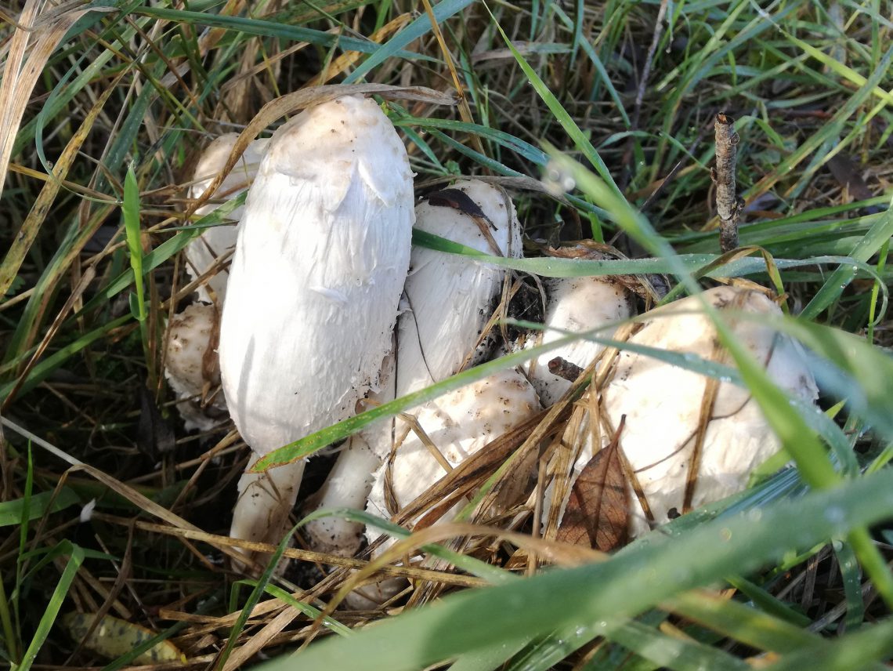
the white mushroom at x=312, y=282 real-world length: 0.136 m
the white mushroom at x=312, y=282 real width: 0.050 m
